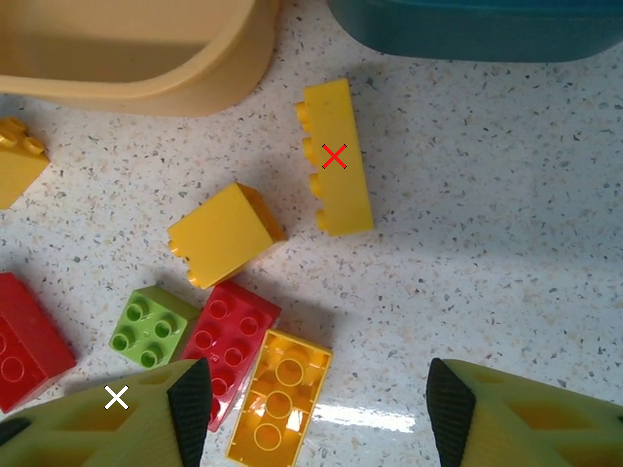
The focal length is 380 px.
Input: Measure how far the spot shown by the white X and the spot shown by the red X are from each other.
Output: Roughly 11.7 centimetres.
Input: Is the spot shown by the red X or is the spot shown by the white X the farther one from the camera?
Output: The spot shown by the red X.
